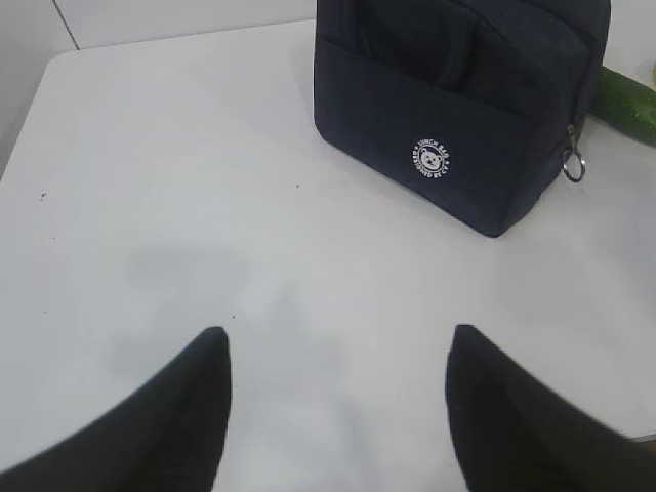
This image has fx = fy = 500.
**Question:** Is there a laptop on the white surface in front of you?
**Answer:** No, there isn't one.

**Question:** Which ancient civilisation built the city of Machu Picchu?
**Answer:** Machu Picchu was built by the Inca.

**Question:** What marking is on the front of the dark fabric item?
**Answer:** It has a round white logo with an animal face in the middle and lettering around it.

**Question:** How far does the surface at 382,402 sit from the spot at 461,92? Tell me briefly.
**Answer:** Roughly 22.4cm in a straight line.

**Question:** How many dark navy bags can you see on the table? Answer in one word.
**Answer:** One

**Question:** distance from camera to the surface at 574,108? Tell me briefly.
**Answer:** About 38.0cm.

